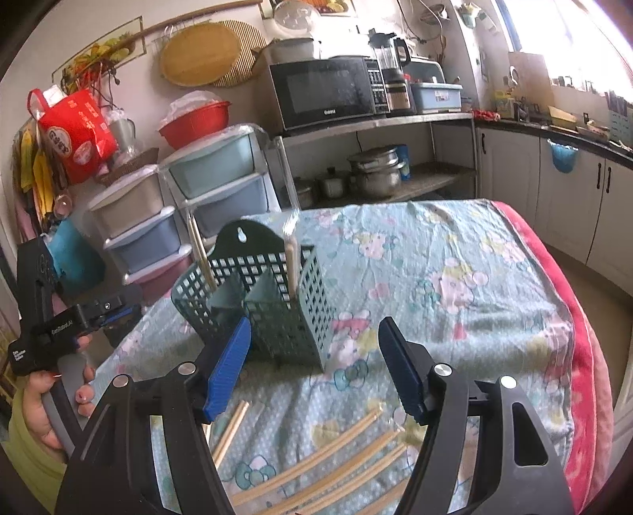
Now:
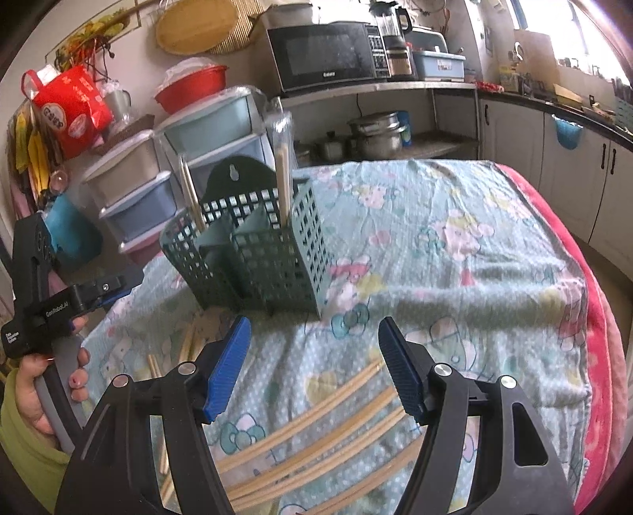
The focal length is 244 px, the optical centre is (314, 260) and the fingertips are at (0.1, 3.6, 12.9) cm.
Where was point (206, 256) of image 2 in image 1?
[217, 315]
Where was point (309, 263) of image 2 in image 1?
[314, 326]
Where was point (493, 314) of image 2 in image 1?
[481, 366]
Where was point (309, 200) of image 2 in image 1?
[314, 268]
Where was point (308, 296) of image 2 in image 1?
[313, 353]
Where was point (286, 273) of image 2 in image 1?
[293, 335]
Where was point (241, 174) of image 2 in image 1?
[249, 237]
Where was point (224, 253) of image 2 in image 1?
[235, 314]
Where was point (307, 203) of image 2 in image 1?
[312, 271]
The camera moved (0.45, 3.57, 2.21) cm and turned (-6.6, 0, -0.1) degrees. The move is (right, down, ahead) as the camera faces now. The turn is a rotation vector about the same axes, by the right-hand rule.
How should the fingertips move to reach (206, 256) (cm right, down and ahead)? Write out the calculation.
Same point in image 1: (217, 315)
Lens distortion: too large to triangulate
Estimated depth ≈ 23.5 cm
Right of the camera ≈ -11.2 cm
Down from the camera ≈ -0.5 cm
Offset = (right, down, depth) - fingertips = (-11.2, -0.5, 23.5) - (0.1, 3.6, 12.9) = (-11.3, -4.1, 10.6) cm
Would the fingertips close on that exact spot? no
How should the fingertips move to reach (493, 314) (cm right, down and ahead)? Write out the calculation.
Same point in image 1: (481, 366)
Lens distortion: too large to triangulate
Estimated depth ≈ 17.9 cm
Right of the camera ≈ 16.9 cm
Down from the camera ≈ 5.0 cm
Offset = (right, down, depth) - fingertips = (16.9, 5.0, 17.9) - (0.1, 3.6, 12.9) = (16.8, 1.4, 5.0) cm
Would the fingertips close on that exact spot? no
